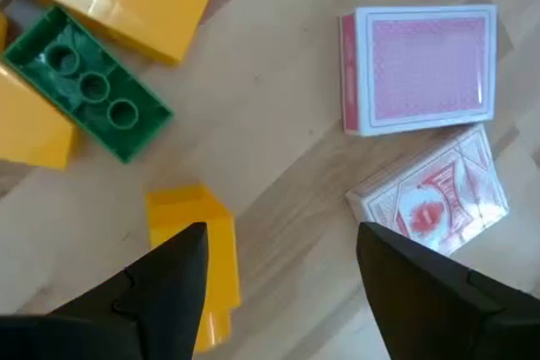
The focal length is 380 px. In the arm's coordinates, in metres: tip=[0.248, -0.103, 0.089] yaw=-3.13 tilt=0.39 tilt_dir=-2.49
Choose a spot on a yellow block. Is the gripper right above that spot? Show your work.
Yellow block: at (182, 206)
Where the gripper would land: (215, 188)
Offset right in the image ≈ -0.022 m
Offset up in the image ≈ -0.002 m
Image right, in the arm's axes = (cos(yaw), sin(yaw)) = (cos(-3.13), sin(-3.13)) = (-1.000, -0.012)
Image up, in the arm's axes = (-sin(yaw), cos(yaw)) = (0.012, -1.000)
Move = offset right · image right + offset up · image up = -0.022 · (-1.000, -0.012) + (-0.002) · (0.012, -1.000) = (0.022, 0.002) m
New position = tip + move = (0.248, -0.103) + (0.022, 0.002) = (0.270, -0.101) m
Distance to move = √(0.022² + 0.002²) = 0.022 m
Lined up (within 0.02 m)? 0.022 ≥ 0.02, so no
